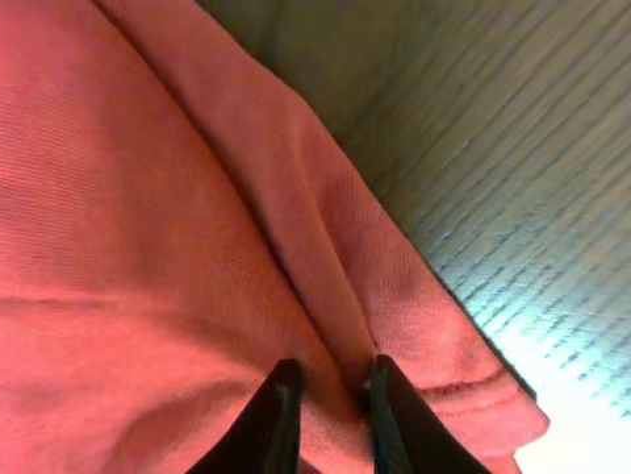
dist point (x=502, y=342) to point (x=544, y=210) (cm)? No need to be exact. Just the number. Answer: 3
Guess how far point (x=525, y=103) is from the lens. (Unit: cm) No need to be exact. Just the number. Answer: 9
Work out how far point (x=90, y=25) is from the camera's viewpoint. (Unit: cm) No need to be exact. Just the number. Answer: 9
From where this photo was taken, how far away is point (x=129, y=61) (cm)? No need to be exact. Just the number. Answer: 10
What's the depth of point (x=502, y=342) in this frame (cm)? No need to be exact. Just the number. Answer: 11
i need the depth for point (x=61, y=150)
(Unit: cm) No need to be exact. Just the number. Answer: 10
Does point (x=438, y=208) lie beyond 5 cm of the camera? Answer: yes
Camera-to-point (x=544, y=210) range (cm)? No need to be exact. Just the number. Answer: 10
